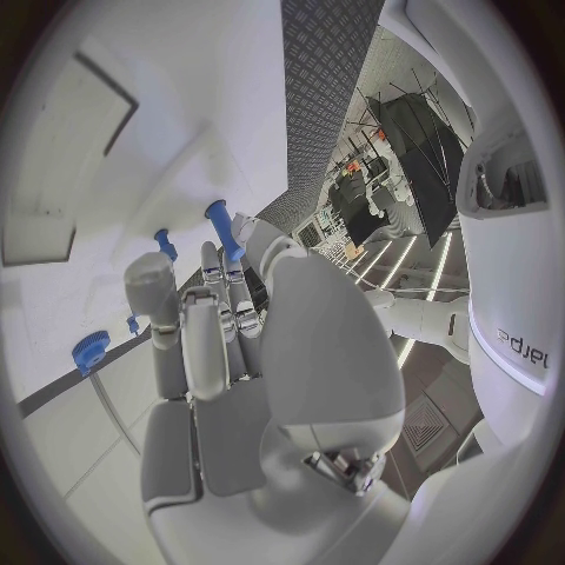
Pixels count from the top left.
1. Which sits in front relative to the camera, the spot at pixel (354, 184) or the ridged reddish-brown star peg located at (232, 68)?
ridged reddish-brown star peg not visible
2. Tell me which of the spot at pixel (220, 158) and the blue peg located at (221, 230) sits nearer to the lens.
spot at pixel (220, 158)
3. Let me know the depth of the spot at pixel (301, 197). Report lengths in mm.
301
